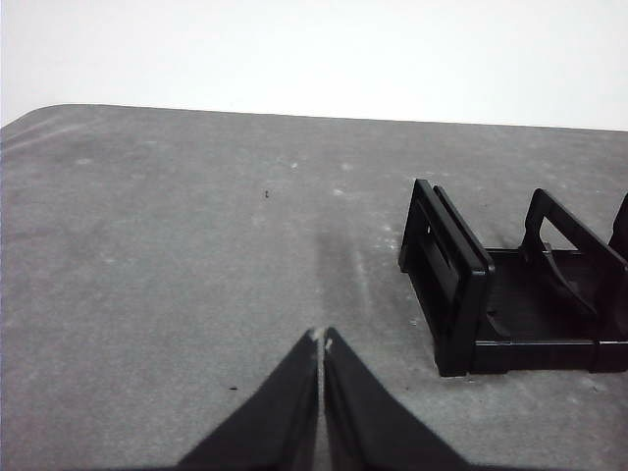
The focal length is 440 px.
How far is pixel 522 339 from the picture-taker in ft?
0.92

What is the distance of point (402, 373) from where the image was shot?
276 millimetres

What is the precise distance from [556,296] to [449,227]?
0.13 metres

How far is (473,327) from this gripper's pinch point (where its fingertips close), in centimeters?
16.0

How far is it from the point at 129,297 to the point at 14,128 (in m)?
0.43

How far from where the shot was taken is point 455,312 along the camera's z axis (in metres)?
0.26

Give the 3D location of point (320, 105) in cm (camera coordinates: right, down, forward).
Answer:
(-0.2, -21.0, 71.5)

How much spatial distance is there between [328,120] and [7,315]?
52.6 centimetres

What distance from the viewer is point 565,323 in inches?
12.54

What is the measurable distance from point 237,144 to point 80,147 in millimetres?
190

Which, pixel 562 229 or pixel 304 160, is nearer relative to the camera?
pixel 562 229

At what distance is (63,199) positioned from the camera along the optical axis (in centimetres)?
43.5

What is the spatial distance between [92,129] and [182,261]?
1.178 feet

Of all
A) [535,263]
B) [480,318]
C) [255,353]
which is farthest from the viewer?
[535,263]

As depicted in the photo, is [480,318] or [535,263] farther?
[535,263]

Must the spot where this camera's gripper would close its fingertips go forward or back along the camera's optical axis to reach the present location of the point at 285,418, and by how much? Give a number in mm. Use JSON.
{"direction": "back", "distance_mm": 44}

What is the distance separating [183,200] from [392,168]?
10.20 inches

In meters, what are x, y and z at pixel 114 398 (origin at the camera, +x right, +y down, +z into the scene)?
(-0.114, 0.090, 0.247)

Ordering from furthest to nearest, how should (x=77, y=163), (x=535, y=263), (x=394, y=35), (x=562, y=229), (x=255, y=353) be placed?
(x=394, y=35) → (x=77, y=163) → (x=535, y=263) → (x=562, y=229) → (x=255, y=353)

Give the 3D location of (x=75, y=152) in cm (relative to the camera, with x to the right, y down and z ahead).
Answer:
(-29.4, -10.0, 53.5)

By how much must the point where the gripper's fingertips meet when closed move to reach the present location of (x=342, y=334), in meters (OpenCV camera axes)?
(0.014, 0.037, 0.178)

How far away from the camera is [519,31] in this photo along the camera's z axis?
676 mm

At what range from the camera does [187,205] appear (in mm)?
441

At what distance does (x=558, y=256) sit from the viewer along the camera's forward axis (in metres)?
0.37

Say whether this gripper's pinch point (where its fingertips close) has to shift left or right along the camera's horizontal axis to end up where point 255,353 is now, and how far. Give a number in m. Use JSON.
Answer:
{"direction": "left", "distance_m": 0.043}

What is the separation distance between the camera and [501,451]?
23.5cm

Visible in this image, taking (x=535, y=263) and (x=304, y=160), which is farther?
(x=304, y=160)
